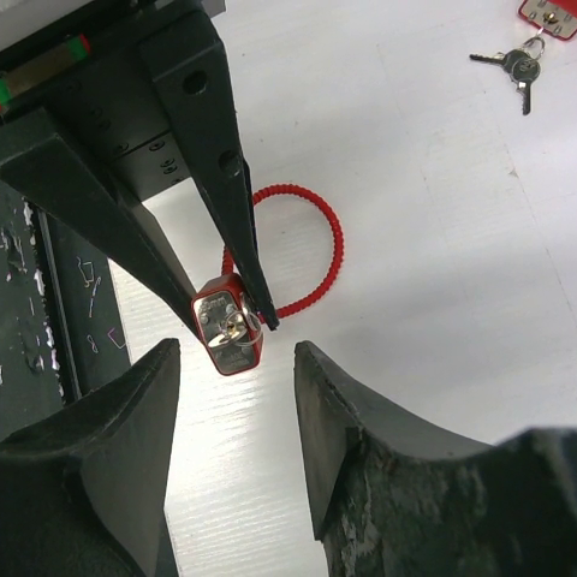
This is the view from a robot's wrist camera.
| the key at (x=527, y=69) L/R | Right. |
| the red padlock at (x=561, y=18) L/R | Right. |
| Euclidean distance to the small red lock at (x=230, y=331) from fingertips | 20 mm. |
